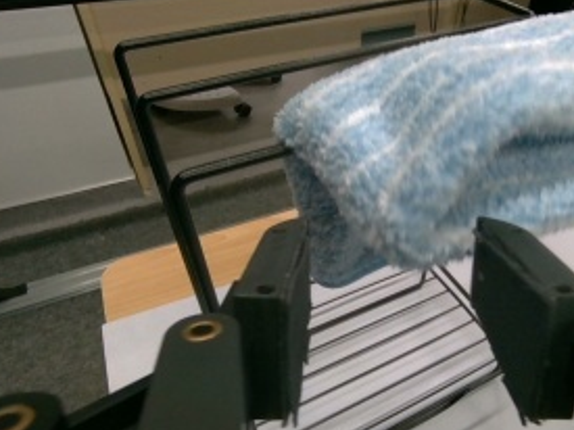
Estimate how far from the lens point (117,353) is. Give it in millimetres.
393 mm.
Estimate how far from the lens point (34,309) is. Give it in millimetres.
1245 mm.
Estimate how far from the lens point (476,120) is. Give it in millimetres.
105 mm.
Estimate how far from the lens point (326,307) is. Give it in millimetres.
416 mm.
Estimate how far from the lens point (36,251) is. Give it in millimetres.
1375 mm.
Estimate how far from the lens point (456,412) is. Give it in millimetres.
332 mm.
